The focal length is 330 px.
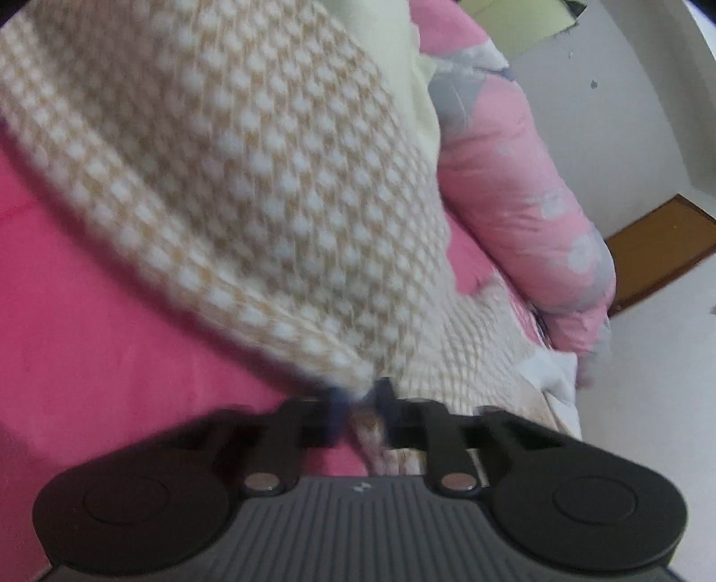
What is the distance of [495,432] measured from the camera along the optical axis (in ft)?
0.264

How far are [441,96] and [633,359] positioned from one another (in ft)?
6.806

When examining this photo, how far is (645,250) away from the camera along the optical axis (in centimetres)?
205.5

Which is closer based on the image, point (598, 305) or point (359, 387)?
point (359, 387)

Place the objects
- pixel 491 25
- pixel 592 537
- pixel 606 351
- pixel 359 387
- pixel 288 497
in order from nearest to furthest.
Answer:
pixel 592 537
pixel 288 497
pixel 359 387
pixel 606 351
pixel 491 25

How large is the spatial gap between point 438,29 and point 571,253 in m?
0.514

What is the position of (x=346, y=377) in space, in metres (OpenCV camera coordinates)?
(-0.006, 0.030, 0.136)

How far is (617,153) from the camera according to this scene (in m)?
2.081

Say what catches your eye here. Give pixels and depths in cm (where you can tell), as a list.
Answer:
- knit cardigan (233, 179)
- pink bedsheet (90, 314): 9.5 cm
- pink quilt (515, 188): 50.5 cm

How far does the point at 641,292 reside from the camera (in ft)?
6.055

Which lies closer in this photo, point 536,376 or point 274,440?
point 274,440

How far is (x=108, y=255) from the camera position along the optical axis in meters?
0.108

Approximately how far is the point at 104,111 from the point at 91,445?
0.387 feet

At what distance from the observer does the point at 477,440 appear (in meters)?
0.089

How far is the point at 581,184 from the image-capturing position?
93.29 inches

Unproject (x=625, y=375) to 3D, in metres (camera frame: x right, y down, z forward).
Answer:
(1.602, 0.443, 1.562)

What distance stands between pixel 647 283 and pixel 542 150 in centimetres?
222.8

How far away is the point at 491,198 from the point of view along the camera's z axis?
518 mm
